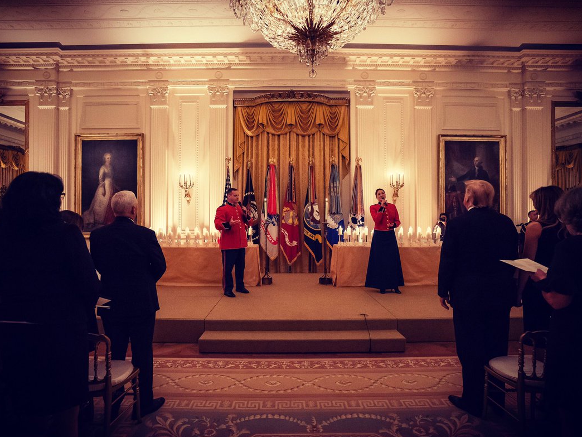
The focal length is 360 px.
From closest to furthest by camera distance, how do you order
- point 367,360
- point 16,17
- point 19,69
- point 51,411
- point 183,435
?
point 51,411
point 183,435
point 367,360
point 16,17
point 19,69

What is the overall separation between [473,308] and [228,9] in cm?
627

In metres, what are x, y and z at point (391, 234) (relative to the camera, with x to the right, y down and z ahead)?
(1.72, 0.28, 6.21)

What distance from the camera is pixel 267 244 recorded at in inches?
297

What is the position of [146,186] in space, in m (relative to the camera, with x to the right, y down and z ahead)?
(-3.23, -0.71, 8.02)

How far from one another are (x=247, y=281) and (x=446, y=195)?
4.80 meters

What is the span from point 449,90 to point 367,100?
6.16ft

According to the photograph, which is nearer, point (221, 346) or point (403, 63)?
point (221, 346)

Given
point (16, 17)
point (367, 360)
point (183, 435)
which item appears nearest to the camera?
point (183, 435)

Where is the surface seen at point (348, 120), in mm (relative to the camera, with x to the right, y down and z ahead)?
(1300, -2224, 8254)

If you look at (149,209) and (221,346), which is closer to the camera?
(221,346)

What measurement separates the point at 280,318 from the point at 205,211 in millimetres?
4243

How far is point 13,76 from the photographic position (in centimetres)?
790

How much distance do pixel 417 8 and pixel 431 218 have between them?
419 cm

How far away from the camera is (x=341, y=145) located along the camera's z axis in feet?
27.1

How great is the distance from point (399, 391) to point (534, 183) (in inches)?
278

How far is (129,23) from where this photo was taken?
6.82 meters

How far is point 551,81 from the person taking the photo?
8218mm

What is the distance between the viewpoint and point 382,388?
3195 mm

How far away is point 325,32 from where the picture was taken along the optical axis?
13.3ft

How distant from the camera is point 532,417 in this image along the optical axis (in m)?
2.58

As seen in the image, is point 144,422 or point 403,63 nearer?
point 144,422

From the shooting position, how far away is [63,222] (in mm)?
1788
